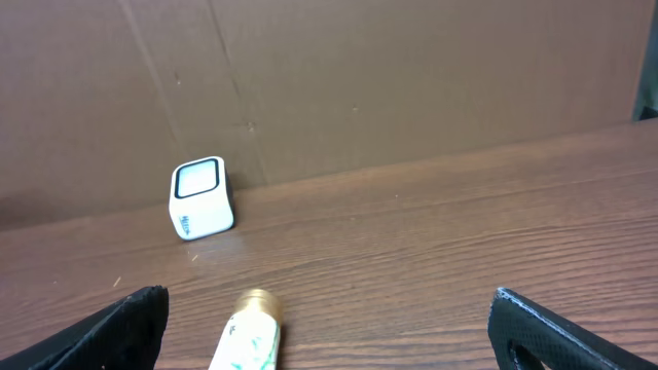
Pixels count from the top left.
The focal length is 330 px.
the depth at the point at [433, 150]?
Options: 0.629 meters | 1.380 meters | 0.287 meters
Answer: 0.629 meters
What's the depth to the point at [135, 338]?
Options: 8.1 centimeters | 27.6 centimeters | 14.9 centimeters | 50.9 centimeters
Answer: 8.1 centimeters
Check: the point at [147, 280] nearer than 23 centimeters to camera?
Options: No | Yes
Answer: No
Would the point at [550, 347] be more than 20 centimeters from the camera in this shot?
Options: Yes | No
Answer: No
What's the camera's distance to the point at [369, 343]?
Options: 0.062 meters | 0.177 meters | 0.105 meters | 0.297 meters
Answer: 0.297 meters
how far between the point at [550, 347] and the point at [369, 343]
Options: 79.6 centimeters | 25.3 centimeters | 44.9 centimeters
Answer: 25.3 centimeters
